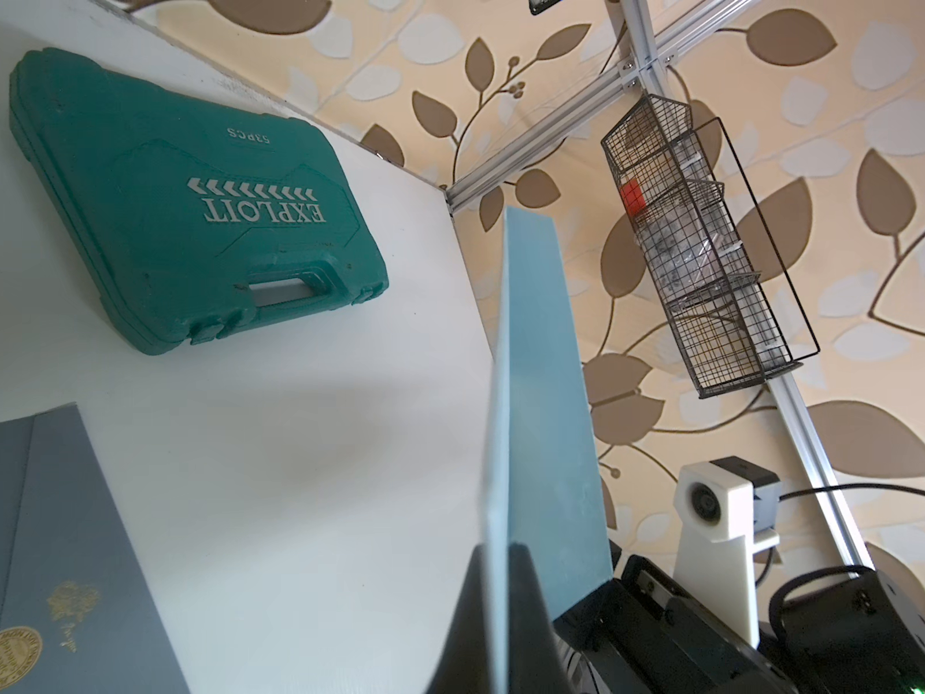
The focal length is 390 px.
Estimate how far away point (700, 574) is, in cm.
24.2
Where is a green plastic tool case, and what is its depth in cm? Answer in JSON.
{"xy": [204, 200], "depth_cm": 30.3}
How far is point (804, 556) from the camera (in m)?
0.554
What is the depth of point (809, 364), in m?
0.547
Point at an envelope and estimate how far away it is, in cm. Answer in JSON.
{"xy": [46, 579], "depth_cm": 21.3}
